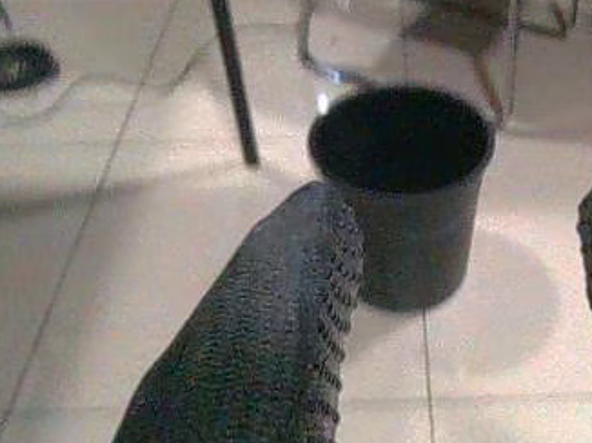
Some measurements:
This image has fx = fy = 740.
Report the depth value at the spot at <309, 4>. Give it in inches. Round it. Approx. 53in.
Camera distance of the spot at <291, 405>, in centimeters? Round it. Approx. 6cm.
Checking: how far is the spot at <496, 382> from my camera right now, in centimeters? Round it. Approx. 94cm.
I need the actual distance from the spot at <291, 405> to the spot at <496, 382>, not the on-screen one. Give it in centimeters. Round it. Approx. 93cm.
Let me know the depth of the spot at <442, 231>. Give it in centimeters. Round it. Approx. 91cm.
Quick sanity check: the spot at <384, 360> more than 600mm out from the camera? Yes.
